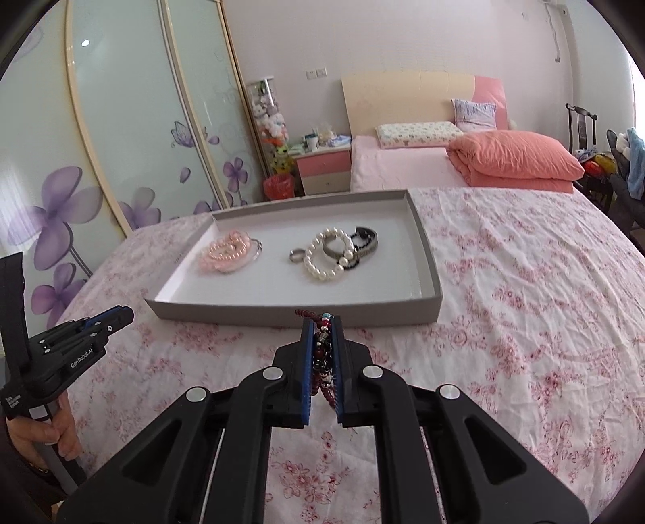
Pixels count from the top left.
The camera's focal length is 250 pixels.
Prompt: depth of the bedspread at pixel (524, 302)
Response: 183 mm

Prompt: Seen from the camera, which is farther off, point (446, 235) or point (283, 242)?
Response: Point (283, 242)

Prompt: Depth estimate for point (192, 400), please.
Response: 62 mm

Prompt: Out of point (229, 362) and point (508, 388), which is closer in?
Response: Point (508, 388)

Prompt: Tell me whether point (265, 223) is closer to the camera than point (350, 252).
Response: No

